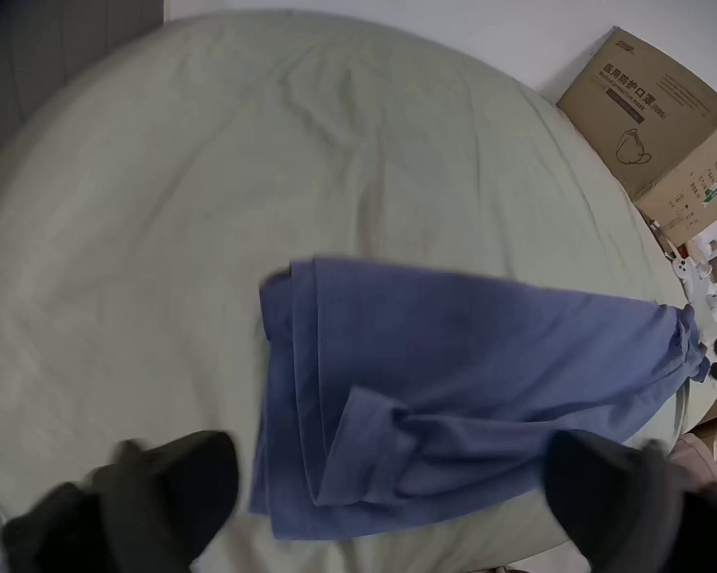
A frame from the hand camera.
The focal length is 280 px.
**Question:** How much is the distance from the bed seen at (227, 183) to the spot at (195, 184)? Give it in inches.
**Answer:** 1.0in

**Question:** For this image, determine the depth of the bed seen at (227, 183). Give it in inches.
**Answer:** 7.2in

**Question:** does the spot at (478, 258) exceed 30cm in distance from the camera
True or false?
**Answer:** false

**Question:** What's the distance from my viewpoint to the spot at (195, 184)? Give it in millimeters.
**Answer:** 178mm

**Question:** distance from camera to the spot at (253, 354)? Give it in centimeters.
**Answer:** 13.4cm

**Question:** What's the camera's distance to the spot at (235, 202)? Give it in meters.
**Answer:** 0.177m

